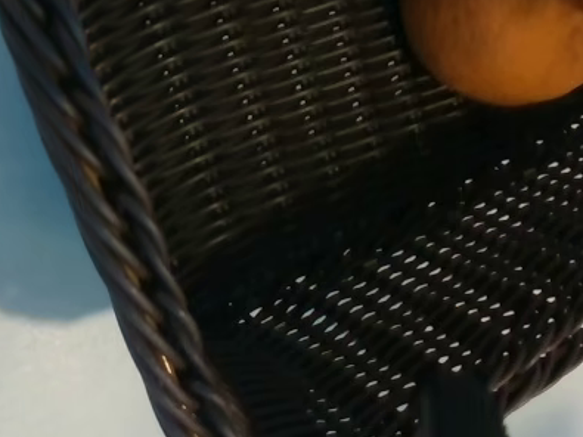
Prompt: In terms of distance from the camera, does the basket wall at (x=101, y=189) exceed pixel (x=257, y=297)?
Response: nope

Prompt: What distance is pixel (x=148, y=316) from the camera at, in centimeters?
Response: 18.1 centimeters

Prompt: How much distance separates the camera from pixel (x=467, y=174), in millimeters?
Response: 334 millimeters

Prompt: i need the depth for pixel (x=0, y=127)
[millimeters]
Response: 237 millimeters

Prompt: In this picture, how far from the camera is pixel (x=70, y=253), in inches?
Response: 10.3 inches

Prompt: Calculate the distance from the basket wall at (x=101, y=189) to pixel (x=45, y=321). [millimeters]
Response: 109 millimeters

